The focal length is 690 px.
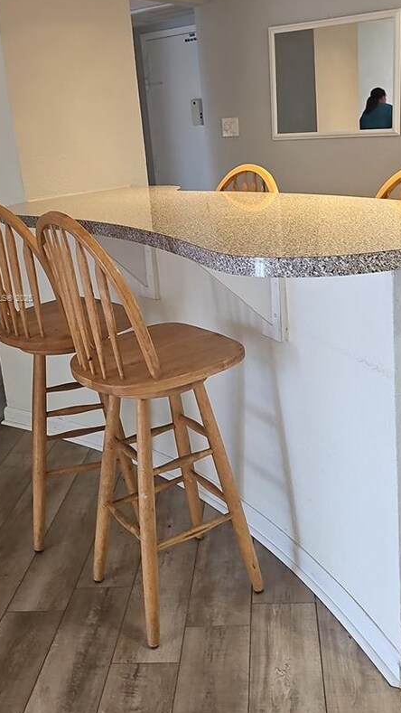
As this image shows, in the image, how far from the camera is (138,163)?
2924mm

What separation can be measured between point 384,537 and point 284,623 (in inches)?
16.3

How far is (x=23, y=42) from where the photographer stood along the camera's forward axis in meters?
2.42

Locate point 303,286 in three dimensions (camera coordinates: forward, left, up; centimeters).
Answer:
(165, -25, 17)

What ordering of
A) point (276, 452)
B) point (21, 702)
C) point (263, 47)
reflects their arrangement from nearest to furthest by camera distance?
point (21, 702)
point (276, 452)
point (263, 47)

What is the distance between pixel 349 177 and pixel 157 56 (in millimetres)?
1971

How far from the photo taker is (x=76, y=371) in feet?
5.48

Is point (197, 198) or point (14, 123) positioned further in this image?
point (14, 123)

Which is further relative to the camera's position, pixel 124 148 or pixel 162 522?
pixel 124 148

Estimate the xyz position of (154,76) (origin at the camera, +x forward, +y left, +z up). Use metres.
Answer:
(4.69, 0.32, 1.96)

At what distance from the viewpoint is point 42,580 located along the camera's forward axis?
1980mm

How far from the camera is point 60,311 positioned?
2091 millimetres

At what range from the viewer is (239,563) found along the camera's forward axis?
1.98 metres

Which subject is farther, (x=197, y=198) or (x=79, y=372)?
(x=197, y=198)

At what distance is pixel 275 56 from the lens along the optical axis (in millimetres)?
3451

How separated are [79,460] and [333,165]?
196 centimetres

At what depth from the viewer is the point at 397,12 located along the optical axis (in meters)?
3.05

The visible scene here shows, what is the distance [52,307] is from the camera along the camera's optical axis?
218cm

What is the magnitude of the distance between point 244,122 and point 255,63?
1.02 ft

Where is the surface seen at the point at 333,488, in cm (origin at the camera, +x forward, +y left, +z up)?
(168, -32, -31)

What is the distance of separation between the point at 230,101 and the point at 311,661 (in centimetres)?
295

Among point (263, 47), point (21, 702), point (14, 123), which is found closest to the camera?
point (21, 702)

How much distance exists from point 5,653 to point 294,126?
2.78 metres
